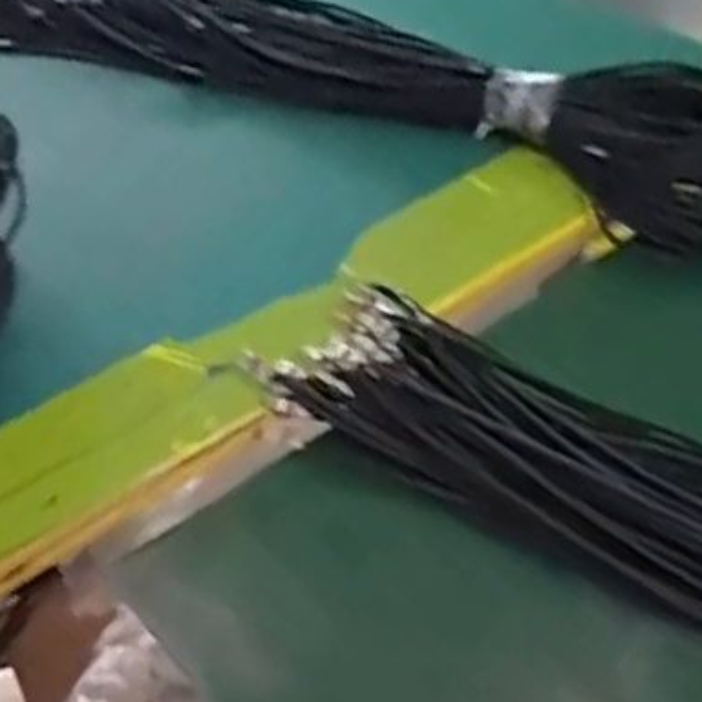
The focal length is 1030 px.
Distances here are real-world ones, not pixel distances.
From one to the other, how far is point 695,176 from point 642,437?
0.213 meters

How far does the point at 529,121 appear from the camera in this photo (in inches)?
27.39

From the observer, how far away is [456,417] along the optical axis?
0.531 meters

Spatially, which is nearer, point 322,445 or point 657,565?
point 657,565

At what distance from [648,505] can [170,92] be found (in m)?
0.498

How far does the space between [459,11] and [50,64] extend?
1.334 feet

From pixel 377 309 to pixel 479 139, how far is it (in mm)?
184

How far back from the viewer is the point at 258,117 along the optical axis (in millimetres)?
769

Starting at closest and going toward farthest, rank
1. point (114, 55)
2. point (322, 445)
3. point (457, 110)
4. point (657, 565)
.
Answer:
point (657, 565) < point (322, 445) < point (457, 110) < point (114, 55)

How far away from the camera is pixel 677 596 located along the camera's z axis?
474mm

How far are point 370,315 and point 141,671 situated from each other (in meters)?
0.397

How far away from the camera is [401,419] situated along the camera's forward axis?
53.4 cm

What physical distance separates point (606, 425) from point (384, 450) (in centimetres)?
11.1

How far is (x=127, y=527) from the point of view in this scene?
1.692 ft

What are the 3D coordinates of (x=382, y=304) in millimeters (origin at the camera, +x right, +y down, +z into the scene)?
(18, -26, 588)

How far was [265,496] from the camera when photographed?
52.4cm

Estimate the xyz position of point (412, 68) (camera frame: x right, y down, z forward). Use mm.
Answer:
(43, -201, 743)

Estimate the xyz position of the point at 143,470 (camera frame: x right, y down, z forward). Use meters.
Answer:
(-0.107, 0.062, 0.528)

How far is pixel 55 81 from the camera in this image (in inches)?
32.23

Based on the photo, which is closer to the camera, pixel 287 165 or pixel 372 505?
pixel 372 505

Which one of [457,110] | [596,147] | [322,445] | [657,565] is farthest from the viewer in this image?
[457,110]

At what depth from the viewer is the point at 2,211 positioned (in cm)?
54.3

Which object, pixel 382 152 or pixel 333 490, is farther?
pixel 382 152
